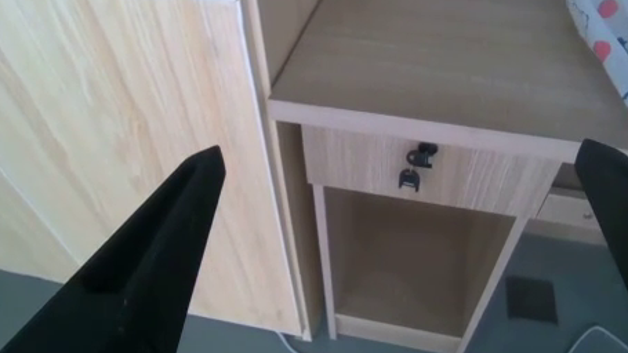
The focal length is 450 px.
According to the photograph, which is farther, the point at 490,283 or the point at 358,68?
the point at 490,283

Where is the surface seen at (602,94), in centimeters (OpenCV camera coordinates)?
(32.8, -9.3, 48.8)

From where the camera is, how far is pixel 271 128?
0.548 metres

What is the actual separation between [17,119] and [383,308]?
728 mm

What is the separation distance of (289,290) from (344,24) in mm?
476

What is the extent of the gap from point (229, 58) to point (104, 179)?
344 millimetres

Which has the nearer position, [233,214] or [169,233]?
[169,233]

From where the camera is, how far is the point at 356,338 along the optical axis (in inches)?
41.28

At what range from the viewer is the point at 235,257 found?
788 mm

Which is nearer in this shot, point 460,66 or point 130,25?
point 130,25

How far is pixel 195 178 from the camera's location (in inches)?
4.60

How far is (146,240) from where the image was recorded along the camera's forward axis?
0.099m

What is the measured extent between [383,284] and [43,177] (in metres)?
0.668

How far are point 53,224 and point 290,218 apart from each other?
0.463m

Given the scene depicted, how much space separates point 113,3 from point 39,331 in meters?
0.455

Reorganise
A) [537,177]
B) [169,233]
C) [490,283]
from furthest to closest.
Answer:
1. [490,283]
2. [537,177]
3. [169,233]

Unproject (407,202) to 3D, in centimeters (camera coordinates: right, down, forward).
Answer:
(23.9, 6.6, 112.2)

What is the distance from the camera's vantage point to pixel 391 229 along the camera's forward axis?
1.082 m

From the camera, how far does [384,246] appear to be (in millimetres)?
1057

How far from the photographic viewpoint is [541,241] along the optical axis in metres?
1.154

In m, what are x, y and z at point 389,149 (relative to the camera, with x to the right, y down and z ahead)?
(0.090, -0.030, 0.523)

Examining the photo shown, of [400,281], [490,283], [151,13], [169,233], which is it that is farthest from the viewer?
[400,281]

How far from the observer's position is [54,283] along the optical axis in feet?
3.701
